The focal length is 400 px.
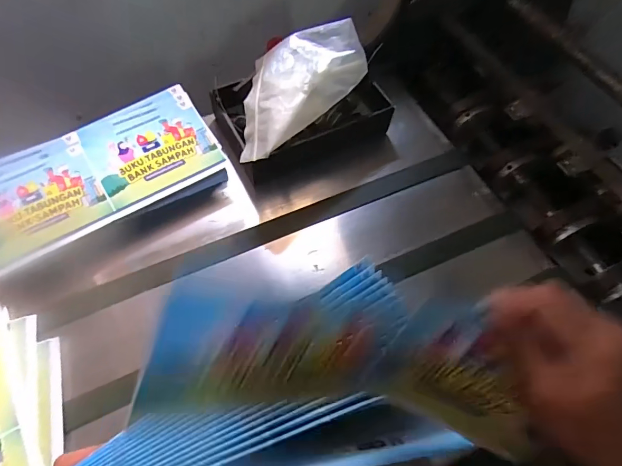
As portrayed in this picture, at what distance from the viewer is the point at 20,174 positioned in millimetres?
473

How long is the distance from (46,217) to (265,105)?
300 millimetres

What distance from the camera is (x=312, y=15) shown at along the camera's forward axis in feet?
2.443

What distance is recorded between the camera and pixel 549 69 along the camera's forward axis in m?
0.593

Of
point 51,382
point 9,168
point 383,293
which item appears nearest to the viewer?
point 383,293

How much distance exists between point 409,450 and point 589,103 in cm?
51.9

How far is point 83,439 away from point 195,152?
13.99 inches

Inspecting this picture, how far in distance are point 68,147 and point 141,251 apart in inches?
6.43

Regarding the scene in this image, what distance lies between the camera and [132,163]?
1.664ft

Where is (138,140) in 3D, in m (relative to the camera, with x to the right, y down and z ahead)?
(-0.228, -0.123, 0.520)

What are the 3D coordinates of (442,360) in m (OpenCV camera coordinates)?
(0.095, 0.093, 0.298)

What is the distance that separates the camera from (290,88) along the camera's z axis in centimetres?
51.2

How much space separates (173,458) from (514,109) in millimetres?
613

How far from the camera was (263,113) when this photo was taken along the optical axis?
50.8 cm

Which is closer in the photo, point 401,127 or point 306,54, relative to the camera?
point 306,54

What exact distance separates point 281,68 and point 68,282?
380 mm

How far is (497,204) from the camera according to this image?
1.868 ft

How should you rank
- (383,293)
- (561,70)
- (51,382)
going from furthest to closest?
1. (561,70)
2. (51,382)
3. (383,293)

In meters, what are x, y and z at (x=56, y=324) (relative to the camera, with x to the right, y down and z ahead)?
(-0.293, 0.104, 0.447)

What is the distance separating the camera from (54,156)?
49.3 cm

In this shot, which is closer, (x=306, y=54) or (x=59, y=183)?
(x=59, y=183)

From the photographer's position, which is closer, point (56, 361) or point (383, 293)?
point (383, 293)

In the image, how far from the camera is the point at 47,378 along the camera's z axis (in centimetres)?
41.9
